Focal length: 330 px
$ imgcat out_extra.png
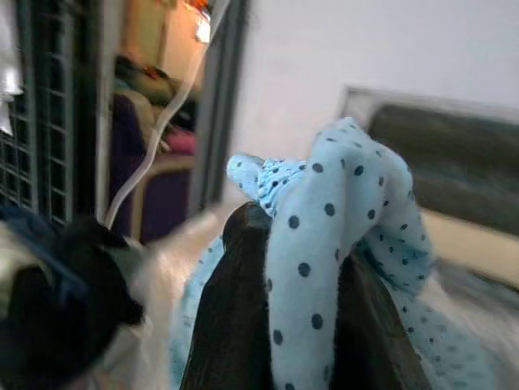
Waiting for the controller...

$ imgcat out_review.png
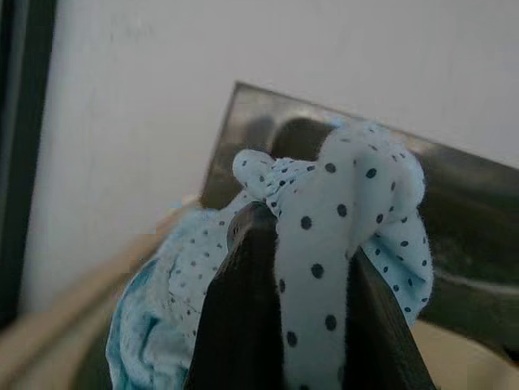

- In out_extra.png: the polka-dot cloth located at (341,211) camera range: 0.058 m.
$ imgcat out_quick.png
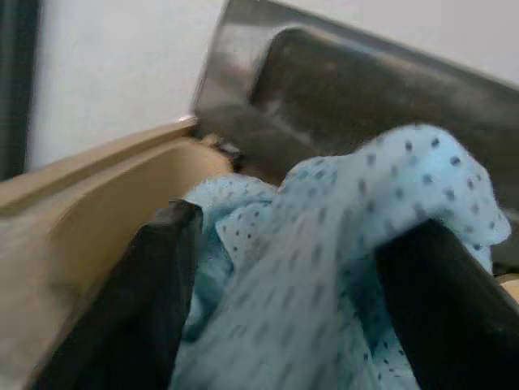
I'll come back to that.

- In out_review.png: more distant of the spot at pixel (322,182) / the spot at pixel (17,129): The spot at pixel (17,129).
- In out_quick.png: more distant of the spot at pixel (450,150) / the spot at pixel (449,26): The spot at pixel (449,26).
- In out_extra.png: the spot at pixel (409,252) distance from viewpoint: 0.085 m.
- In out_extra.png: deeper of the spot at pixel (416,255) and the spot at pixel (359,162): The spot at pixel (416,255).
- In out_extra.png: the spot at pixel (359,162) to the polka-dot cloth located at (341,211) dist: 0.011 m.
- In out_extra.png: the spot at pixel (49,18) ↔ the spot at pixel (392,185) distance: 1.055 m.
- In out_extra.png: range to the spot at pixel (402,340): 0.063 m.
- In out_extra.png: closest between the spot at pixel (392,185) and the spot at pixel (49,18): The spot at pixel (392,185).
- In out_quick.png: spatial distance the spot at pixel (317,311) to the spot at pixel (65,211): 0.156 m.
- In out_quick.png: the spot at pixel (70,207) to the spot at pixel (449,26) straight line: 0.451 m.
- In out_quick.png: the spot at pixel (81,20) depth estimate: 0.502 m.
